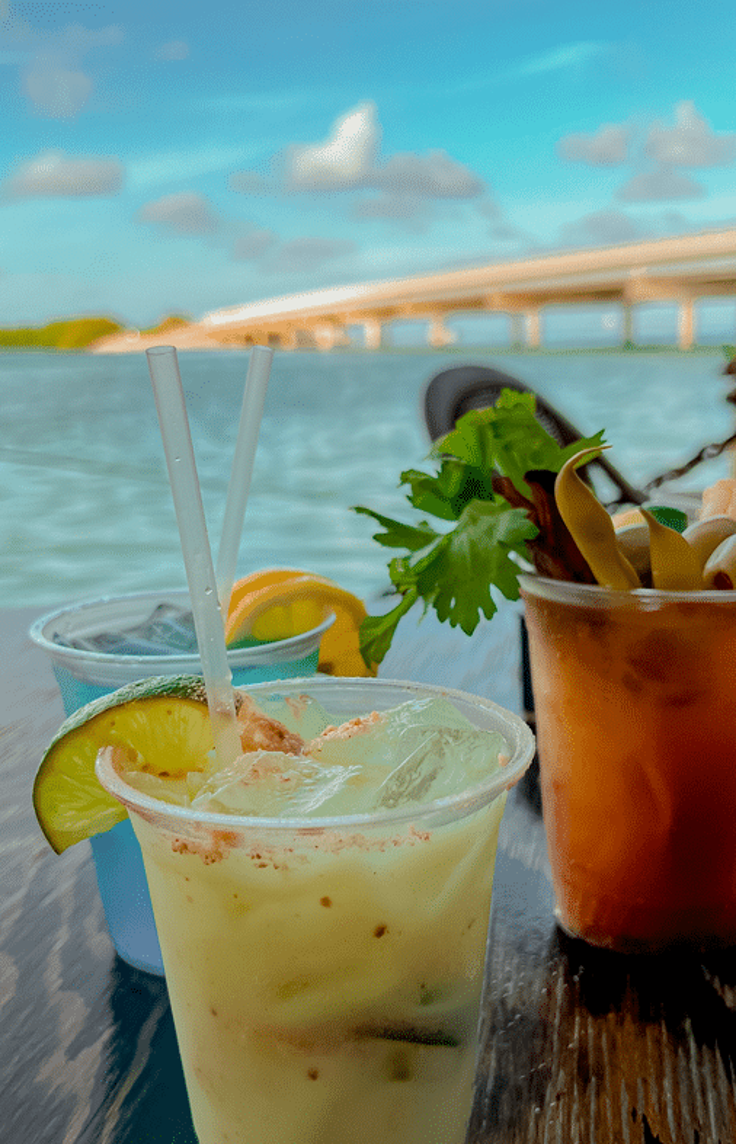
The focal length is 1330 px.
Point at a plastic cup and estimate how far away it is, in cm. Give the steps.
Position in the image: (111, 678)
Endpoints: (120, 954), (160, 593)
Size in the image = sqrt((160 - 120)**2 + (954 - 593)**2) = 363 px
Physical size ~ 10.2 cm
Distance from the camera = focal length * physical size / size in the image = 1330 * 10.2 / 363 = 37.4 cm
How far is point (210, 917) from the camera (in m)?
0.29
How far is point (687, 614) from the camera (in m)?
0.35
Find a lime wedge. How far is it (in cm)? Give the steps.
Position in the image: (125, 726)
Endpoints: (37, 817), (202, 685)
Size in the image = sqrt((202 - 37)**2 + (817 - 685)**2) = 211 px
Physical size ~ 5.0 cm
Distance from the camera = focal length * physical size / size in the image = 1330 * 5.0 / 211 = 31.5 cm
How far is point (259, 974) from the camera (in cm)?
28.5
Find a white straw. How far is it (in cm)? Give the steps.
Position in the image: (195, 547)
Endpoints: (160, 346), (230, 759)
Size in the image = sqrt((230 - 160)**2 + (759 - 346)**2) = 419 px
Physical size ~ 9.5 cm
Distance from the camera = focal length * physical size / size in the image = 1330 * 9.5 / 419 = 30.2 cm
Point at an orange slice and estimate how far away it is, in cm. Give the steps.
Position in the image: (300, 615)
Endpoints: (233, 592), (376, 669)
Size in the image = sqrt((376 - 233)**2 + (669 - 592)**2) = 162 px
Physical size ~ 4.8 cm
Distance from the camera = focal length * physical size / size in the image = 1330 * 4.8 / 162 = 39.4 cm
